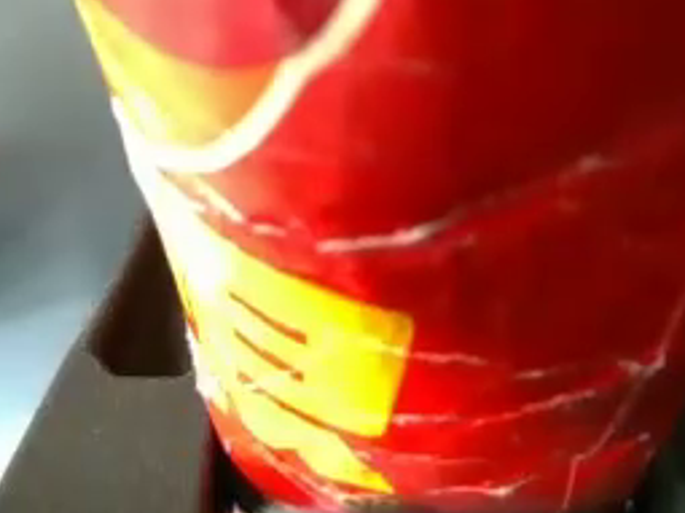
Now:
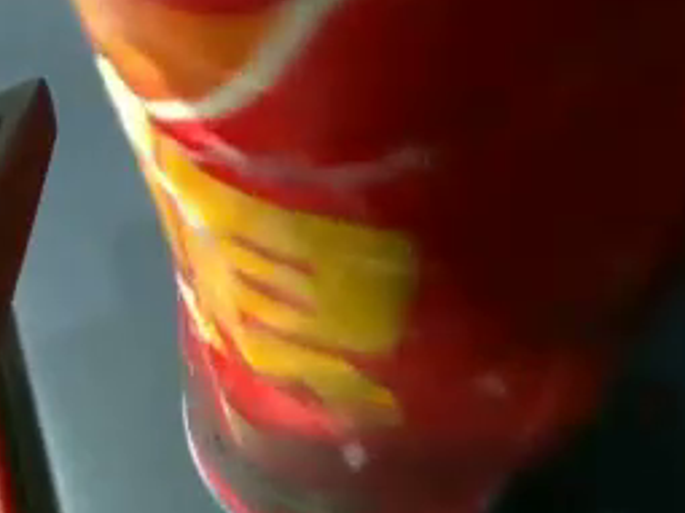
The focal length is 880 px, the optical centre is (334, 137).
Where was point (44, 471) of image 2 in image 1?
out of view
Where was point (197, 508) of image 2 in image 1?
out of view
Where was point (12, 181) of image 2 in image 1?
on the gripper
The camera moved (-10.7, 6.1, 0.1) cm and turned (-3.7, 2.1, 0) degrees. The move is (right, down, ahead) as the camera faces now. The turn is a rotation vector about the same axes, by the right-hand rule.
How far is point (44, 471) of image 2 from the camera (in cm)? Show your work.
In image 1: out of view, so can't triangulate
Estimated depth ≈ 18.1 cm
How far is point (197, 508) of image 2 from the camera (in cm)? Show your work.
In image 1: out of view, so can't triangulate
Estimated depth ≈ 17.5 cm
